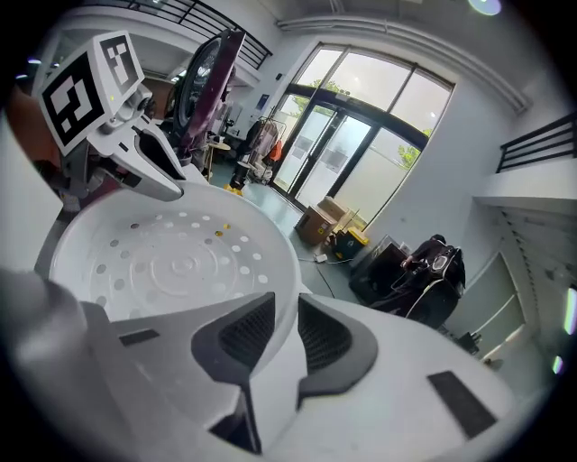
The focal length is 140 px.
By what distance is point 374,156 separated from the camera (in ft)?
7.13

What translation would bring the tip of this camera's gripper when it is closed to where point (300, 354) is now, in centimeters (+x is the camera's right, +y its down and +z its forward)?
(3.0, 19.7, 10.5)

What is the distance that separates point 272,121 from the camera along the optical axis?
8.821 ft

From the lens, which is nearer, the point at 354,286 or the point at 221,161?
the point at 354,286

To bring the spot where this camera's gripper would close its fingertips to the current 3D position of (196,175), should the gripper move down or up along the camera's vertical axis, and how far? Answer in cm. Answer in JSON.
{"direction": "up", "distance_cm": 30.4}

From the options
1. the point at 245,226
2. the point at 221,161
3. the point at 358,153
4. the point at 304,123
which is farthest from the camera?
the point at 221,161

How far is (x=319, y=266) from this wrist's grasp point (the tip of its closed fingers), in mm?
1856

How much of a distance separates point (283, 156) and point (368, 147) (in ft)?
6.36

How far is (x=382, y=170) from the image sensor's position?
7.032 feet

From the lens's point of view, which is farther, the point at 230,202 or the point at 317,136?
the point at 317,136

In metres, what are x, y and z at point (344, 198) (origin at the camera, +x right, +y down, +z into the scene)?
(1.133, -0.610, 2.622)

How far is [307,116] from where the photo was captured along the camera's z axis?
2.66 meters

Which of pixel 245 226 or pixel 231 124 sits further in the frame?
pixel 231 124

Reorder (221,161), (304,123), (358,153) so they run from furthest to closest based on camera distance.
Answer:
(221,161)
(304,123)
(358,153)

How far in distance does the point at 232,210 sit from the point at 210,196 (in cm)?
3.6

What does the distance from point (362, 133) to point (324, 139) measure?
2.681 feet

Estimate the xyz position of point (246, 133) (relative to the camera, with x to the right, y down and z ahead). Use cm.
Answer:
(-119.8, -267.7, 329.2)

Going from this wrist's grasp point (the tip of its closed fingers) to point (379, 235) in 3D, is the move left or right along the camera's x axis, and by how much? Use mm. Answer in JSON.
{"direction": "right", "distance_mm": 1557}

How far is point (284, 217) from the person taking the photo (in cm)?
254.5

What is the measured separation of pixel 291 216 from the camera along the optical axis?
2713 millimetres

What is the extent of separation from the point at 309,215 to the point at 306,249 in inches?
21.65

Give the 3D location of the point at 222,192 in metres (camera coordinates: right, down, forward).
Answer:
(-0.089, -0.047, 0.168)

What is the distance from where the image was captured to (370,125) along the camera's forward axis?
204.7 cm

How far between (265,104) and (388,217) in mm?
3913

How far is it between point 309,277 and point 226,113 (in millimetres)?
4676

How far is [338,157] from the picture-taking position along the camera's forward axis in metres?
2.54

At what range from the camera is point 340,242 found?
2.22m
